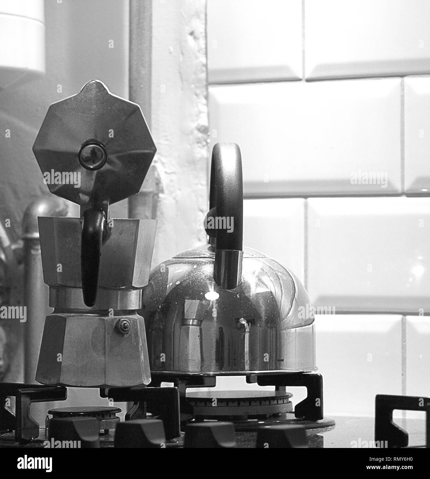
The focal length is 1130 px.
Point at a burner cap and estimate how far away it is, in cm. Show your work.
Location: (239, 403)
Endpoints: (190, 403), (292, 403)
Apparent size = 292 − 190 = 102 px
True size ≈ 9.4 cm
Distance = focal length × true size / apparent size = 1130 × 9.4 / 102 = 104.1 cm
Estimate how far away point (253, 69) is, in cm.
132.0
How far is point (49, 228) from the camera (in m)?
0.996
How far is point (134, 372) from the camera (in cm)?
98.0
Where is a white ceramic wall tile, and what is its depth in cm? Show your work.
Location: (313, 136)
Endpoints: (211, 126), (399, 144)
Apparent size = √((399 − 211)² + (144 − 126)²) = 189 px
True size ≈ 21.9 cm
Distance = focal length × true size / apparent size = 1130 × 21.9 / 189 = 130.9 cm
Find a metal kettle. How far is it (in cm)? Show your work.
Location: (226, 296)
Endpoints: (215, 145), (234, 373)
Apparent size = √((234 − 215)² + (373 − 145)²) = 229 px
True size ≈ 20.9 cm
Distance = focal length × true size / apparent size = 1130 × 20.9 / 229 = 103.1 cm
